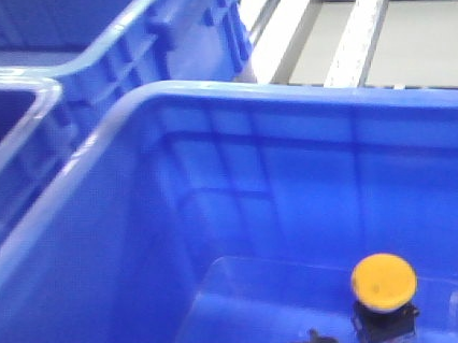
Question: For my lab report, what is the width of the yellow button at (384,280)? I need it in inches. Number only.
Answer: 1.4

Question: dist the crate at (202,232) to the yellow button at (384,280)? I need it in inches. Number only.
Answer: 6.2

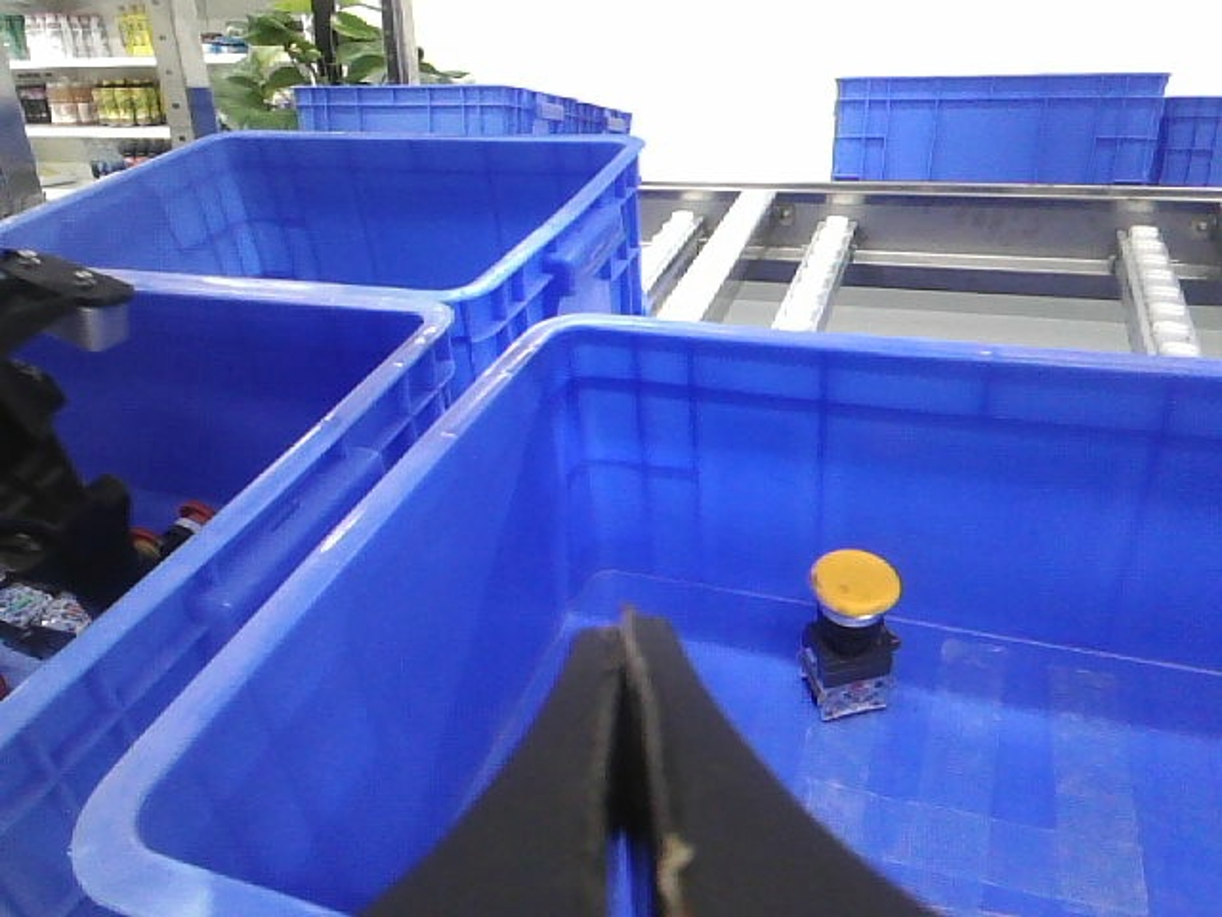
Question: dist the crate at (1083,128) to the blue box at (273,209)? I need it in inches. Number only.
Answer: 35.5

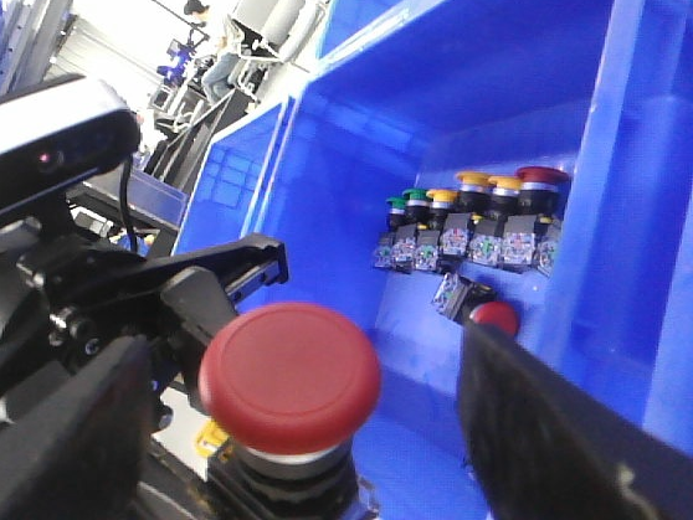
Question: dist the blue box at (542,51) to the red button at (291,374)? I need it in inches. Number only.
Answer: 13.8

